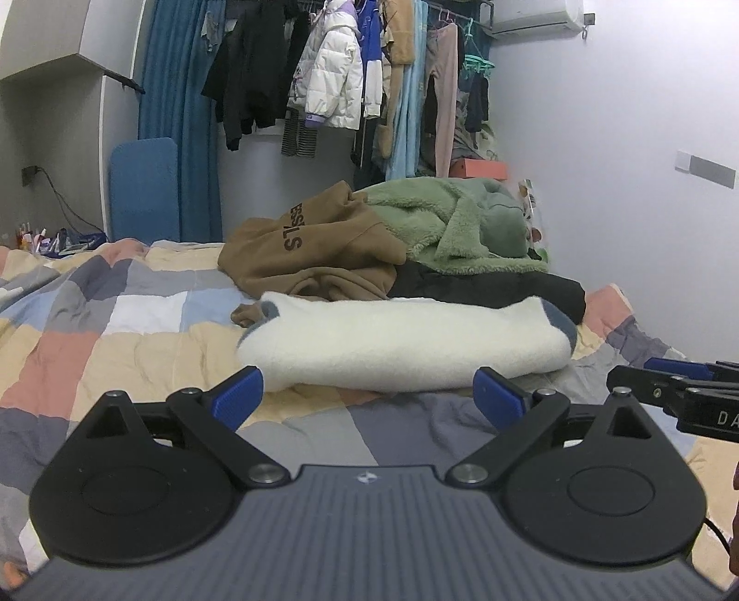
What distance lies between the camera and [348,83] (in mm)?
1386

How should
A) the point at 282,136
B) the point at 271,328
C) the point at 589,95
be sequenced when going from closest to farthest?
the point at 271,328 < the point at 589,95 < the point at 282,136

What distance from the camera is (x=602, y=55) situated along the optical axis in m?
1.286

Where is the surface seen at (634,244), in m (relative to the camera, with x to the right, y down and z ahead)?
(1.398, -0.239, 1.418)

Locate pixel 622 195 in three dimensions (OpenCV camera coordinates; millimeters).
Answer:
(1360, -508, 1437)

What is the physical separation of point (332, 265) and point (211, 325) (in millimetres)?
281

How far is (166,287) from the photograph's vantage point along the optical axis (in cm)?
72.9

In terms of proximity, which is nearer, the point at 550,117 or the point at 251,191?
the point at 550,117

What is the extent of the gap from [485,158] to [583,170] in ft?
2.451

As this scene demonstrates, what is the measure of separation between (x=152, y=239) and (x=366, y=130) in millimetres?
1253

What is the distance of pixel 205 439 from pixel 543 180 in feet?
7.659

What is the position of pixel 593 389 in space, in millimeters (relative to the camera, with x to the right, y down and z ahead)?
(368, 164, 463)

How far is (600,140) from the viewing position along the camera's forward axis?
1490 mm

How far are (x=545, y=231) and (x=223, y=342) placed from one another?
2.078 meters

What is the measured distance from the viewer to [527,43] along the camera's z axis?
5.756 feet

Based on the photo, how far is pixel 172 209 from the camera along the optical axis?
4.792 feet

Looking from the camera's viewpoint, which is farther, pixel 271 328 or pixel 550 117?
pixel 550 117

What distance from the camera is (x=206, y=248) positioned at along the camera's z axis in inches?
38.64

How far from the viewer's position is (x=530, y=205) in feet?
6.703

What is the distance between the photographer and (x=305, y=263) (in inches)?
28.15

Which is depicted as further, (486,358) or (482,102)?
(482,102)

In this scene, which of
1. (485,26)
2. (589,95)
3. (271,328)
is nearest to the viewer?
(271,328)

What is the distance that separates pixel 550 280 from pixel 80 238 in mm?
1921
